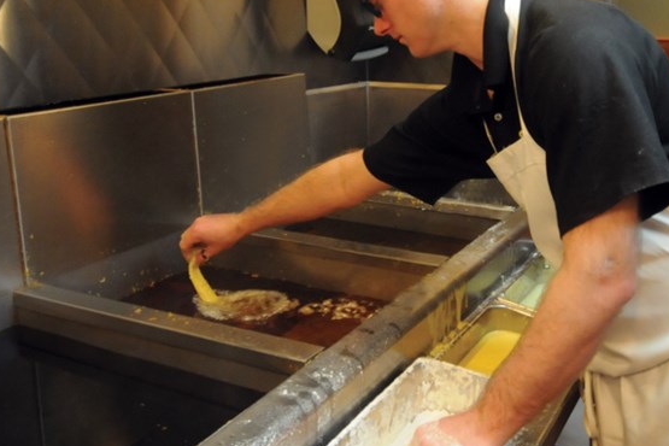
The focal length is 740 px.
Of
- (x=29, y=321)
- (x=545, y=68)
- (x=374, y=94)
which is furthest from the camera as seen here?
(x=374, y=94)

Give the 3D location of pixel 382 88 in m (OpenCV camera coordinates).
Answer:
(0.20, -0.54, 2.97)

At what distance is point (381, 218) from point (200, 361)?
1010mm

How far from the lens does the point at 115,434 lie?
137 cm

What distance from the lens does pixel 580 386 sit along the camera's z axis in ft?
4.82

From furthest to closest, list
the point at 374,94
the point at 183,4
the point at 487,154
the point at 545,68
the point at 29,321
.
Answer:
1. the point at 374,94
2. the point at 183,4
3. the point at 29,321
4. the point at 487,154
5. the point at 545,68

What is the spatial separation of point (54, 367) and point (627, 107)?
1.27 m

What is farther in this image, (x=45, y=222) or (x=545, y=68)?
(x=45, y=222)

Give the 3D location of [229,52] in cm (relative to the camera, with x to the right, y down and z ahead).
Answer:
(-32, -53, 230)

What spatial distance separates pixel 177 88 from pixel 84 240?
0.53 m

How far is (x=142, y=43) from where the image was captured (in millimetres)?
2036

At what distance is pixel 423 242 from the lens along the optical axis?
2216mm

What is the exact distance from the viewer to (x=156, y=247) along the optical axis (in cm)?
204

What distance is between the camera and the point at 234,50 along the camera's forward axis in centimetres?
231

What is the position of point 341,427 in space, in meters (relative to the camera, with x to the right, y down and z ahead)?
(0.01, 0.34, 1.27)

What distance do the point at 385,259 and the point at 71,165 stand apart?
2.55 feet

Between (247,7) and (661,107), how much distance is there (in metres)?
1.57

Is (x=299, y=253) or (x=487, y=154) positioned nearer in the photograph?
(x=487, y=154)

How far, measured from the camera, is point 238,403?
1420 mm

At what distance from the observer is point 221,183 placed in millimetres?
2210

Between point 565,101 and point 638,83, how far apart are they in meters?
0.11

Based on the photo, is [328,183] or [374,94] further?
[374,94]

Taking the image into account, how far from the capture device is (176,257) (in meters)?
2.10
